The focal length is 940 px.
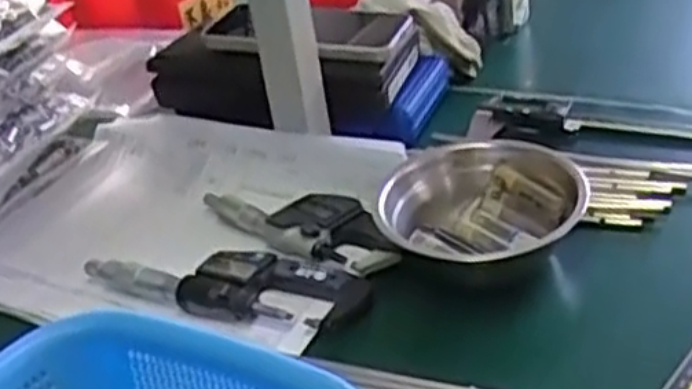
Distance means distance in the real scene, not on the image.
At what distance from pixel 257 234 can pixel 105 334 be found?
0.17 metres

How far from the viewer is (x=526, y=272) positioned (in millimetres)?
557

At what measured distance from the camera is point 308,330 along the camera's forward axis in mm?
539

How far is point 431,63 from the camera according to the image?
2.386ft

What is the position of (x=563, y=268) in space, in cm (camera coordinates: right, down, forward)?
(13.4, 4.6, 57.3)

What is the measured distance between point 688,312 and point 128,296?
0.34m

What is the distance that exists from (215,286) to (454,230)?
0.15m

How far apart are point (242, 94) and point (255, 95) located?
1.2cm

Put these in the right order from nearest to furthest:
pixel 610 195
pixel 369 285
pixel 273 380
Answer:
pixel 273 380 < pixel 369 285 < pixel 610 195

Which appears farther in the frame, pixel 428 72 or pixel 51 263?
pixel 428 72

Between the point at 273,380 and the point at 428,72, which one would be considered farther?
the point at 428,72

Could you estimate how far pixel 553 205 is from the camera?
571 mm

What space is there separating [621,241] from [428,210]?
126 mm

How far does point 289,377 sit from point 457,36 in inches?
15.51

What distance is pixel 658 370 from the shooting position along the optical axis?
505 millimetres

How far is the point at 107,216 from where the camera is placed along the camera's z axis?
2.217 ft

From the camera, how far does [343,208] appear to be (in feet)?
2.00

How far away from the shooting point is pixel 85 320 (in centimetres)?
46.5

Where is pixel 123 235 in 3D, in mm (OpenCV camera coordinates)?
(-154, 28, 660)

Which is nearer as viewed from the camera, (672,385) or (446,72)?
(672,385)

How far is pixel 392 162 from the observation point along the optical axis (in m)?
0.61

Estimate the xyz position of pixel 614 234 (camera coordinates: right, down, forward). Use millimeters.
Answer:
(170, 25, 586)

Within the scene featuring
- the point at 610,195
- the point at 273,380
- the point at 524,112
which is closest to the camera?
the point at 273,380
